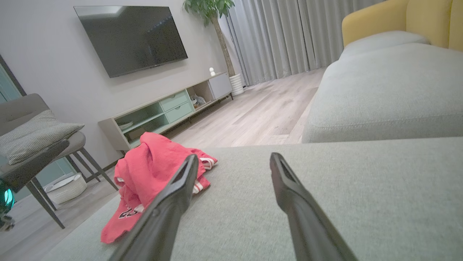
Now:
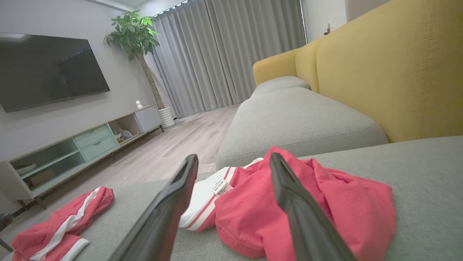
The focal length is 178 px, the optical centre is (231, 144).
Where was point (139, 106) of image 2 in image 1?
[212, 73]
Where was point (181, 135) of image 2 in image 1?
[250, 103]
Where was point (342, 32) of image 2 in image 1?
out of view
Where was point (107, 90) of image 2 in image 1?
[186, 57]
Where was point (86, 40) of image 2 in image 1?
[167, 8]
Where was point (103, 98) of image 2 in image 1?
[182, 65]
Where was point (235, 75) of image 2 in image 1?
[316, 35]
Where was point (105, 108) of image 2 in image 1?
[184, 75]
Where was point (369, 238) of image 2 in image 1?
out of view
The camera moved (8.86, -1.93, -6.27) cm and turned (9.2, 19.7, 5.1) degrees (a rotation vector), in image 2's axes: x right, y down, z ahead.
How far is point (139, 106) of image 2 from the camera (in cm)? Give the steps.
In image 1: (212, 73)
Lens distortion: small
Corrected for the turn = (212, 73) rotated by (-9.2, -19.7, -5.1) degrees = (142, 104)
Disparity in x = 142 - 139 = 3 px, too small to triangulate
Estimated depth ≈ 298.5 cm
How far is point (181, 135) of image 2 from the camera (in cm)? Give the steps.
In image 1: (250, 103)
Lens distortion: small
Corrected for the turn = (250, 103) rotated by (-9.2, -19.7, -5.1) degrees = (186, 133)
Disparity in x = 186 - 181 = 5 px, too small to triangulate
Estimated depth ≈ 255.0 cm
